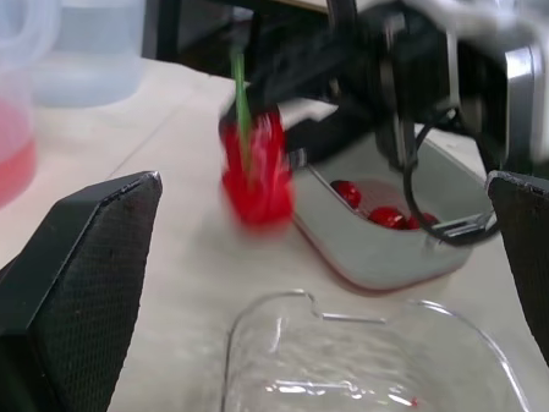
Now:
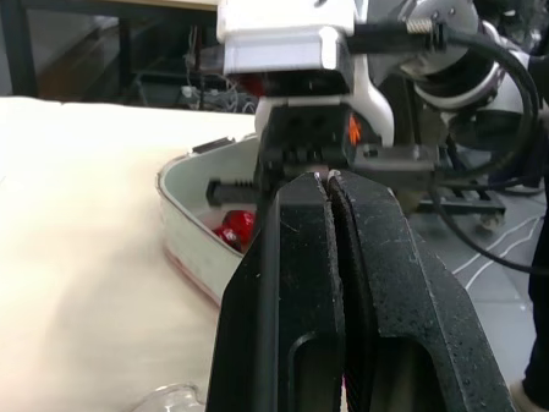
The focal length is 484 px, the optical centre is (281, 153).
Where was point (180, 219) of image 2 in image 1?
[309, 176]
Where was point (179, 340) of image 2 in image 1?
[289, 276]
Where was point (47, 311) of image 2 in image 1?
[188, 230]
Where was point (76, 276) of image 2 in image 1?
[212, 210]
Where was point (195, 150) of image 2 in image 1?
hidden
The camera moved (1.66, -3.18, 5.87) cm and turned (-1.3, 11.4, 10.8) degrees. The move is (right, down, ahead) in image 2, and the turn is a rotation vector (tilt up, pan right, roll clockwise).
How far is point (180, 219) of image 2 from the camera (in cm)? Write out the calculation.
Same point in image 1: (309, 176)
Lens distortion: small
With the camera's turn undone = (309, 176) rotated by (1.3, -11.4, -10.8) degrees = (216, 169)
Parallax in y = 169 - 219 = -50 px
Pixels from centre = 169 - 153 = 16 px
Depth = (focal length * move down - pixels from centre * move ahead) / parallax = (484 * (-3.18) - 16 * 5.87) / (-50) = (-1539.12 - 93.92) / (-50) = -1633.04 / (-50) = 32.7 cm
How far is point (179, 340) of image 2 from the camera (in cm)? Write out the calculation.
Same point in image 1: (289, 276)
Lens distortion: small
With the camera's turn undone = (289, 276) rotated by (1.3, -11.4, -10.8) degrees = (215, 271)
Parallax in y = 271 - 340 = -69 px
Pixels from centre = 271 - 153 = 118 px
Depth = (focal length * move down - pixels from centre * move ahead) / parallax = (484 * (-3.18) - 118 * 5.87) / (-69) = (-1539.12 - 692.66) / (-69) = -2231.78 / (-69) = 32.3 cm
